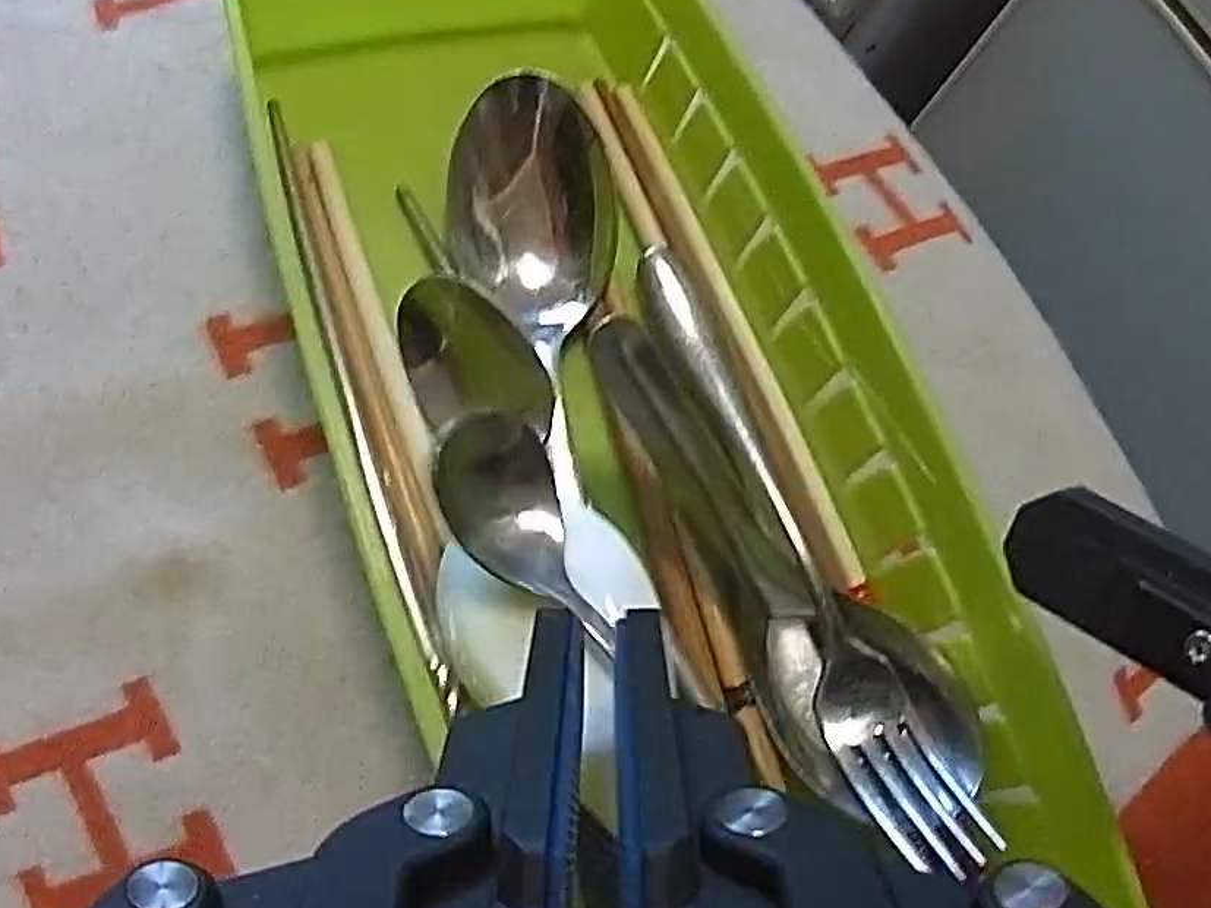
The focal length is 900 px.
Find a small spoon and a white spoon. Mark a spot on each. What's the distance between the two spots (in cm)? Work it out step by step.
Small spoon: at (504, 503), depth ≈ 16.9 cm
White spoon: at (482, 627), depth ≈ 16.0 cm
Difference across the image ≈ 2.2 cm
Depth difference = 16.9 − 16.0 = 0.9 cm
Distance = √(difference across the image² + depth difference²) = √(2.2² + 0.9²) = 2.4 cm
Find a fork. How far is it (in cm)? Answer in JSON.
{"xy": [899, 759], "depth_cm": 17.3}
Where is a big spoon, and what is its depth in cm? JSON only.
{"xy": [533, 210], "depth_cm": 20.0}
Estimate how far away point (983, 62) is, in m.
0.603
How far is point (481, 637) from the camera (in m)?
0.160
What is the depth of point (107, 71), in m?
0.211
